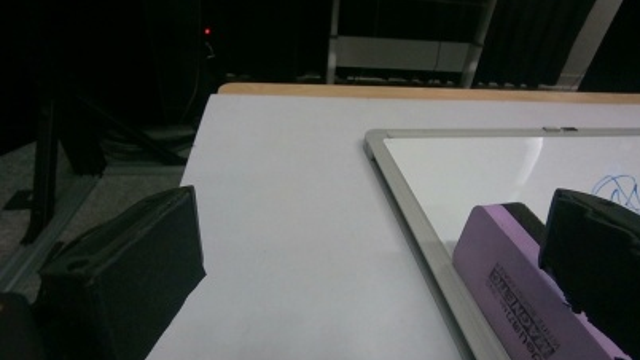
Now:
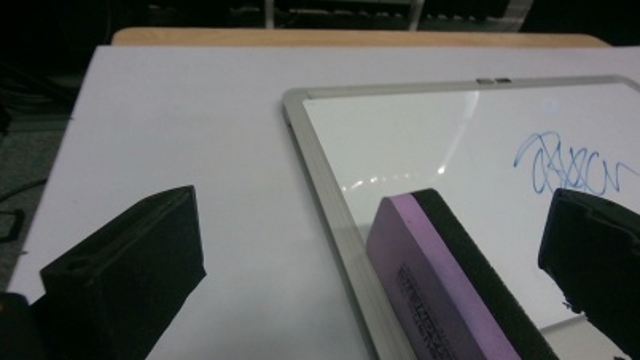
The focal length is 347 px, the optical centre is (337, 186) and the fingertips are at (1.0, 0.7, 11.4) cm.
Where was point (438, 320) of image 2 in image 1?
[536, 312]
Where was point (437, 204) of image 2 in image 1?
[526, 214]
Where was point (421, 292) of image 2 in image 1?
[516, 288]
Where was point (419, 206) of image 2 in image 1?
[510, 214]
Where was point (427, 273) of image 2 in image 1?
[523, 267]
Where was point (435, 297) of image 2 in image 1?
[532, 290]
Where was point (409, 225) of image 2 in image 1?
[503, 227]
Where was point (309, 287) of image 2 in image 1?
[399, 290]
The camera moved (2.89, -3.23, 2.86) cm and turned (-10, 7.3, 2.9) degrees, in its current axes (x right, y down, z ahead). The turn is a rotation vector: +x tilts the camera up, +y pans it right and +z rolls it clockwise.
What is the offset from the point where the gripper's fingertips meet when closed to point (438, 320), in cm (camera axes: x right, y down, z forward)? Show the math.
Same point in image 1: (536, 312)
Lens distortion: small
With the camera's turn undone = (536, 312) rotated by (10, -7.3, -2.9) degrees = (478, 234)
Shift in y = 234 - 320 = -86 px
Pixels from centre = 234 - 186 = 48 px
Depth = (focal length * move down - pixels from centre * move ahead) / shift = (347 * (-3.23) - 48 * 2.86) / (-86) = (-1120.81 - 137.28) / (-86) = -1258.09 / (-86) = 14.6 cm
Right of the camera = (x - centre x) * depth / focal length = (438 - 337) * 14.6 / 347 = 4.2 cm
Down from the camera = (y - centre y) * depth / focal length = (320 - 186) * 14.6 / 347 = 5.6 cm
From the fingertips = (right, down, depth) - fingertips = (4.2, 5.6, 14.6) - (1.0, 0.7, 11.4) = (3.2, 4.9, 3.2) cm
Would closing now pinch that exact spot? no
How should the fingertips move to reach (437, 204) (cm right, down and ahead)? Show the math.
Same point in image 1: (526, 214)
Lens distortion: small
With the camera's turn undone = (526, 214) rotated by (10, -7.3, -2.9) degrees = (472, 145)
Shift in y = 145 - 204 = -59 px
Pixels from centre = 145 - 186 = -41 px
Depth = (focal length * move down - pixels from centre * move ahead) / shift = (347 * (-3.23) - (-41) * 2.86) / (-59) = (-1120.81 - (-117.26)) / (-59) = -1003.55 / (-59) = 17.0 cm
Right of the camera = (x - centre x) * depth / focal length = (437 - 337) * 17.0 / 347 = 4.9 cm
Down from the camera = (y - centre y) * depth / focal length = (204 - 186) * 17.0 / 347 = 0.9 cm
From the fingertips = (right, down, depth) - fingertips = (4.9, 0.9, 17.0) - (1.0, 0.7, 11.4) = (3.9, 0.2, 5.6) cm
Would closing now pinch that exact spot? no
